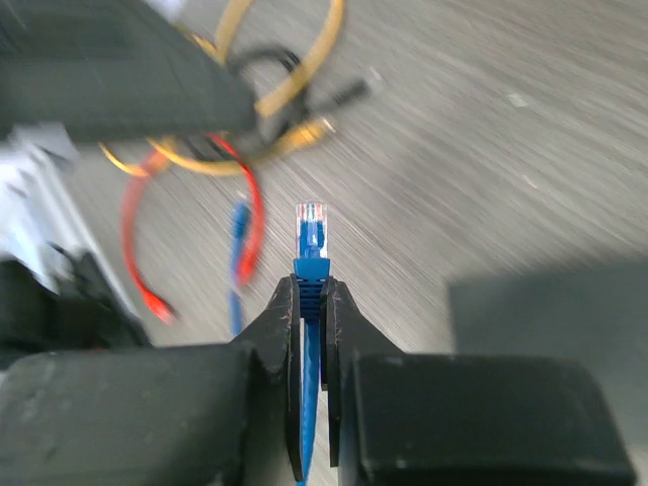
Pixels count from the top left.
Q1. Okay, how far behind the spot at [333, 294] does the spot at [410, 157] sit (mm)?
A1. Approximately 188 mm.

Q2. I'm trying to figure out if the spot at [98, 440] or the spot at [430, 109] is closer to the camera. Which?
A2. The spot at [98, 440] sits closer.

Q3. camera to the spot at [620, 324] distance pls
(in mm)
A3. 213 mm or so.

